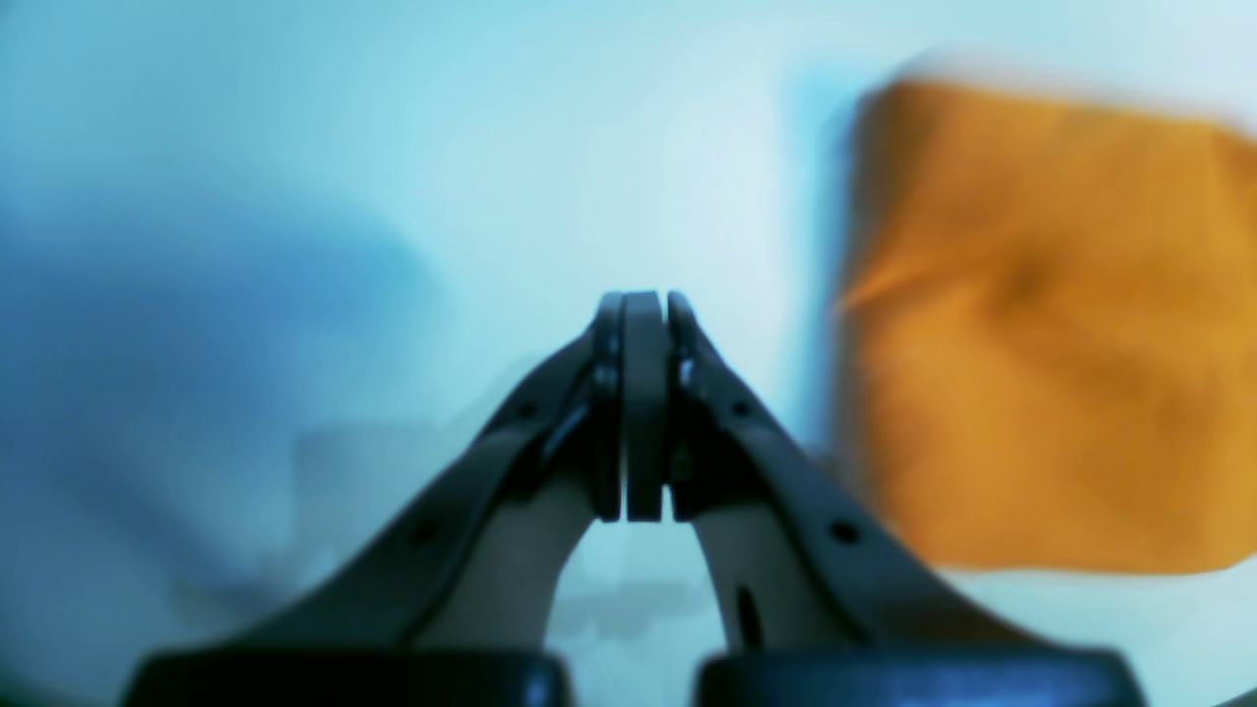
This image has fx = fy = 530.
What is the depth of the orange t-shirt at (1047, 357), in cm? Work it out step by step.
True size ≈ 15.7 cm
Endpoints: (1046, 568), (1050, 98)
Size in pixels = √((1050 − 1046)² + (568 − 98)²) = 470 px
Depth = focal length × true size / size in pixels = 530 × 15.7 / 470 = 17.7 cm
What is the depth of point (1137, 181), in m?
0.170
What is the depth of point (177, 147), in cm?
17.0
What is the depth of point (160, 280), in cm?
17.4
